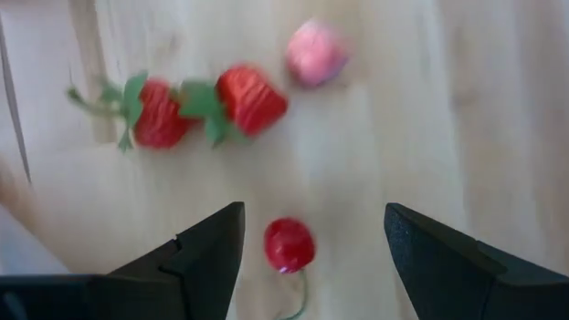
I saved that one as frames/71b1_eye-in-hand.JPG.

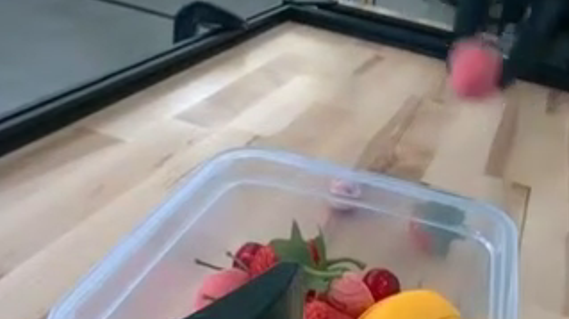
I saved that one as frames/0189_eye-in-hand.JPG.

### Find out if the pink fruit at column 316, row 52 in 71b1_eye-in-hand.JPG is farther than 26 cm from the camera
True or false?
False

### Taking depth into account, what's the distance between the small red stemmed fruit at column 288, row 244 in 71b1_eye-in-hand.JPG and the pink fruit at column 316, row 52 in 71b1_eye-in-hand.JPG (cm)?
Close to 9.3 cm.

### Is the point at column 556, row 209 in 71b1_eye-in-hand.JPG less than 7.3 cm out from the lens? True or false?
False

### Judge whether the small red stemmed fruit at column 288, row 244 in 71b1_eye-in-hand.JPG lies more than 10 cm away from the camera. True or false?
True

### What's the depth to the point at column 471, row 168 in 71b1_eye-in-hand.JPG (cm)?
Its depth is about 16.6 cm.

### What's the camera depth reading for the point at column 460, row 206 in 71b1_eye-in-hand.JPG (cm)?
Roughly 16.5 cm.

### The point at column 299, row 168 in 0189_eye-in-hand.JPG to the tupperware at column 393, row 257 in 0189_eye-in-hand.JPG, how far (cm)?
About 8.4 cm, straight-line.

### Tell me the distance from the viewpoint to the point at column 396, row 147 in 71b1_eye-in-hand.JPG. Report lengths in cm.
16.2 cm from the camera.

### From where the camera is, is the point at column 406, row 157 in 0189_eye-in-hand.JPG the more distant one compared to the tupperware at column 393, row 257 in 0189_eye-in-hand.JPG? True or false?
True

